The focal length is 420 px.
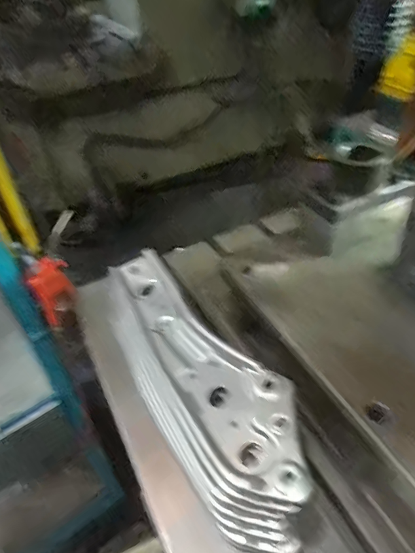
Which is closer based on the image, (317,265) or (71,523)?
(317,265)

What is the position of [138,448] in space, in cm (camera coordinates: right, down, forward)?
(-10.6, 26.4, 64.2)

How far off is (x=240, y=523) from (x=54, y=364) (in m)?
0.566

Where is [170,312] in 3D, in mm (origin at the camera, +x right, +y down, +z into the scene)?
(-52, 51, 588)

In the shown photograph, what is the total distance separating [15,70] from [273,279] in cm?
37.7

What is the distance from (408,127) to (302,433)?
0.992 meters

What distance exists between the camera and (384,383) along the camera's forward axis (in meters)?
0.464

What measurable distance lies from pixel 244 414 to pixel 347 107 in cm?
125.4

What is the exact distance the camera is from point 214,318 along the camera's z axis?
2.515ft

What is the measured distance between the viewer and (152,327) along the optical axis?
580mm

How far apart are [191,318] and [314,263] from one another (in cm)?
18.0

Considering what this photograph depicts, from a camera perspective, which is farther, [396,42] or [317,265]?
[317,265]

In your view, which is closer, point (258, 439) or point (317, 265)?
point (258, 439)

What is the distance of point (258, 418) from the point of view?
1.455 feet

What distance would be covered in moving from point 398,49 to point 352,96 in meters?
1.007

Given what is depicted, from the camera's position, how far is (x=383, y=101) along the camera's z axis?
1.378 metres

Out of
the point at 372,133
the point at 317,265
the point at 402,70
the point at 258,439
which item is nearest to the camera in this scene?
the point at 258,439

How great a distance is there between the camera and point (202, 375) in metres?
0.503

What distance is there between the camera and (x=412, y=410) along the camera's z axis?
0.444m

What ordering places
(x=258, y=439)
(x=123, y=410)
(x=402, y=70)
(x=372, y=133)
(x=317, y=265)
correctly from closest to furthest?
(x=258, y=439) → (x=317, y=265) → (x=123, y=410) → (x=402, y=70) → (x=372, y=133)

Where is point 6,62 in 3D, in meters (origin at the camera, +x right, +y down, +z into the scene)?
(-0.198, -0.212, 0.415)

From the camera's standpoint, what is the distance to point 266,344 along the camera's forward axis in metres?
0.573

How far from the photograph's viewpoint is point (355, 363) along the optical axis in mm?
478
